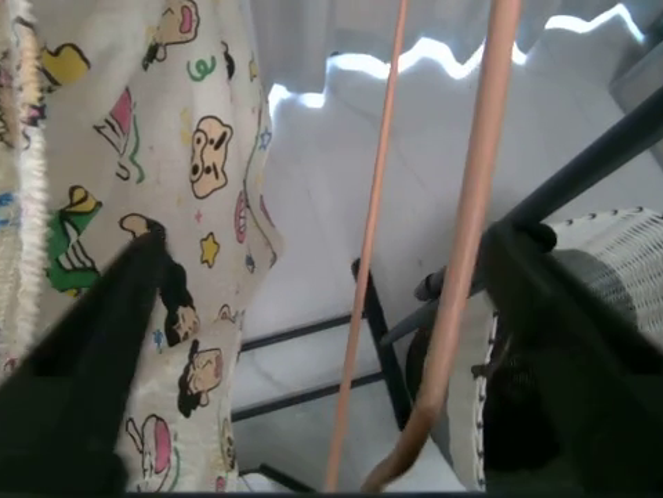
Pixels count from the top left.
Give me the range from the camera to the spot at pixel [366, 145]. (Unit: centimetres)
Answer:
116.0 cm
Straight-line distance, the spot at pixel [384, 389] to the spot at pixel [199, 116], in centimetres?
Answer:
87.5 cm
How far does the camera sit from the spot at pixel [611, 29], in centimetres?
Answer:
137.6 cm
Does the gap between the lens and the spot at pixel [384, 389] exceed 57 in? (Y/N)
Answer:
N
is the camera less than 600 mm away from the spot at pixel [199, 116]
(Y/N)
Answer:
Y
